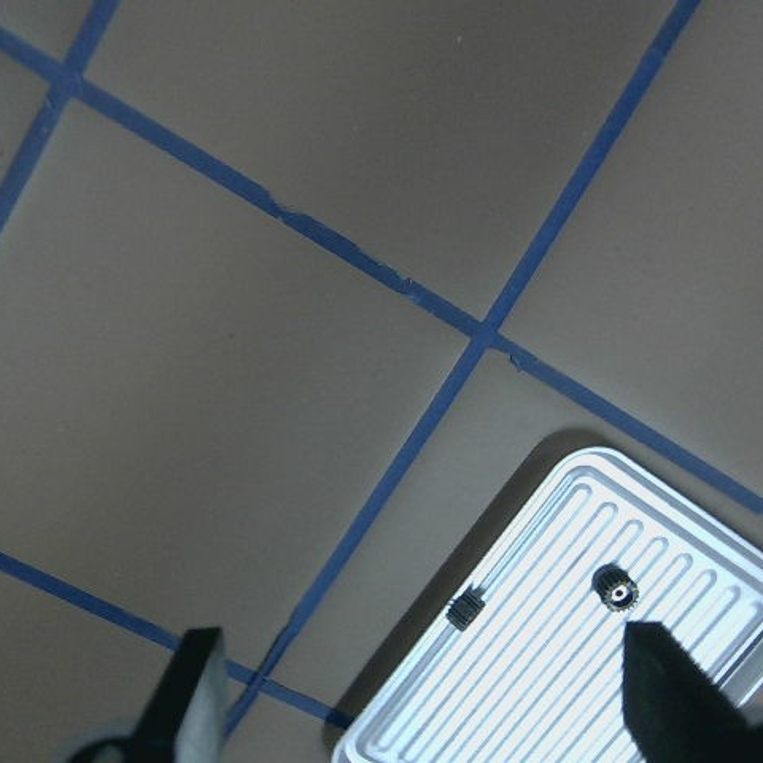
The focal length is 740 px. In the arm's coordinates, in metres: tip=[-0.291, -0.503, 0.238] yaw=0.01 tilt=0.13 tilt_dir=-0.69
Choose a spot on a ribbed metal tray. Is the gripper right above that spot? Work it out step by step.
Ribbed metal tray: pixel (515, 687)
Spot straight below the gripper: (344, 407)
Offset right in the picture ≈ 0.096 m
Offset up in the picture ≈ -0.177 m
Picture right, in the arm's axes = (cos(yaw), sin(yaw)) = (cos(0.01), sin(0.01)) = (1.000, 0.010)
Picture up, in the arm's axes = (-sin(yaw), cos(yaw)) = (-0.010, 1.000)
Move = offset right × picture right + offset up × picture up = 0.096 × (1.000, 0.010) + (-0.177) × (-0.010, 1.000) = (0.098, -0.176) m
Target = tip + move = (-0.291, -0.503) + (0.098, -0.176) = (-0.193, -0.679) m
Length of the move = √(0.098² + (-0.176)²) = 0.201 m
Lined up (within 0.02 m)? 0.201 ≥ 0.02, so no
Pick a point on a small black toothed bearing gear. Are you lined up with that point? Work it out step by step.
Small black toothed bearing gear: pixel (614, 587)
Spot straight below the gripper: (344, 407)
Offset right in the picture ≈ 0.150 m
Offset up in the picture ≈ -0.112 m
Picture right, in the arm's axes = (cos(yaw), sin(yaw)) = (cos(0.01), sin(0.01)) = (1.000, 0.010)
Picture up, in the arm's axes = (-sin(yaw), cos(yaw)) = (-0.010, 1.000)
Move = offset right × picture right + offset up × picture up = 0.150 × (1.000, 0.010) + (-0.112) × (-0.010, 1.000) = (0.151, -0.111) m
Target = tip + move = (-0.291, -0.503) + (0.151, -0.111) = (-0.140, -0.614) m
Length of the move = √(0.151² + (-0.111)²) = 0.187 m
Lined up (within 0.02 m)? 0.187 ≥ 0.02, so no
